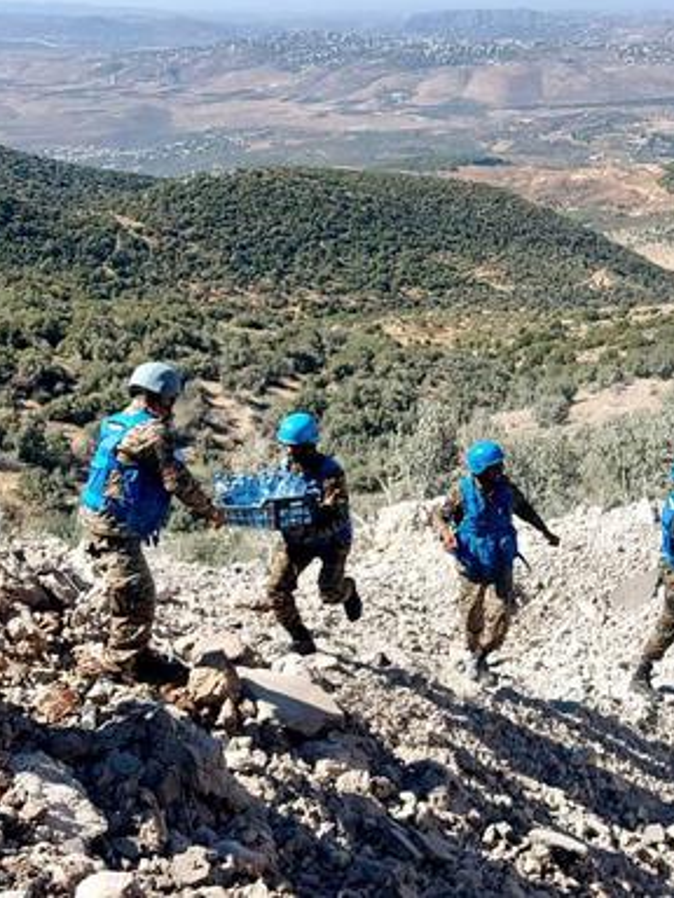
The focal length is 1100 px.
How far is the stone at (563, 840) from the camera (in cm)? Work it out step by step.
Opposite edges: (528, 832), (589, 851)
True size ≈ 31.3 cm
Size in pixels = √((589 − 528)² + (851 − 832)²) = 64 px
Distance = focal length × true size / size in pixels = 1100 × 31.3 / 64 = 538.0 cm
